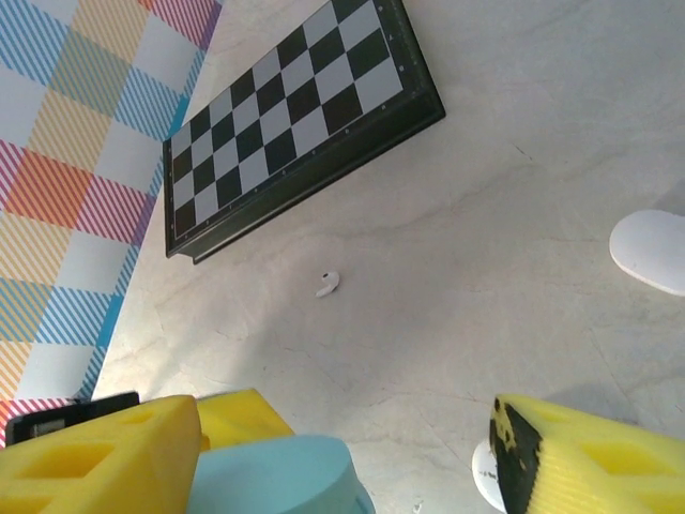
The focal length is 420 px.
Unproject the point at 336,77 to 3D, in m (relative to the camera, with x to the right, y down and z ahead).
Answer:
(-0.001, -0.176, 0.407)

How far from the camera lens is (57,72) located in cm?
56.3

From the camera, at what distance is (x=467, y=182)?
1.141 ft

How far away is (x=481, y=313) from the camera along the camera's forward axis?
0.317m

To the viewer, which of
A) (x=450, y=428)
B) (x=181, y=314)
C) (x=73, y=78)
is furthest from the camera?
(x=73, y=78)

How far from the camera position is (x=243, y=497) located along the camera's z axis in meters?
0.088

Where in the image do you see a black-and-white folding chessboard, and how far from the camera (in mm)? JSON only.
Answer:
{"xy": [300, 118], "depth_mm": 425}

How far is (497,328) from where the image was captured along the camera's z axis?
1.010ft

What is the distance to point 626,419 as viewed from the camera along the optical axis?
0.251 meters

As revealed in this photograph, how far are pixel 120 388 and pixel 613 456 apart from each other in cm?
63.6

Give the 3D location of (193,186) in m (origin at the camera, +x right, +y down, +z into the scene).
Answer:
(-0.176, -0.087, 0.512)

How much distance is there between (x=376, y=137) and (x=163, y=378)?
0.393 metres

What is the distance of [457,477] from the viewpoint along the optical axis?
0.300m

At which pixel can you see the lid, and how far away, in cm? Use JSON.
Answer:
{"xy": [280, 477], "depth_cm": 9.2}

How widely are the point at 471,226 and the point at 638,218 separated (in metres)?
0.113

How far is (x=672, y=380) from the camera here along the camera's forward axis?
0.243 metres

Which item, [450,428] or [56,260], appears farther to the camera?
[56,260]

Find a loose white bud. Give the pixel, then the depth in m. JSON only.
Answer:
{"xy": [329, 284], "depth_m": 0.397}

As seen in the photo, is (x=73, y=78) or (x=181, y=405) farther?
(x=73, y=78)

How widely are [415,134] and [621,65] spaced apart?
16.0 cm
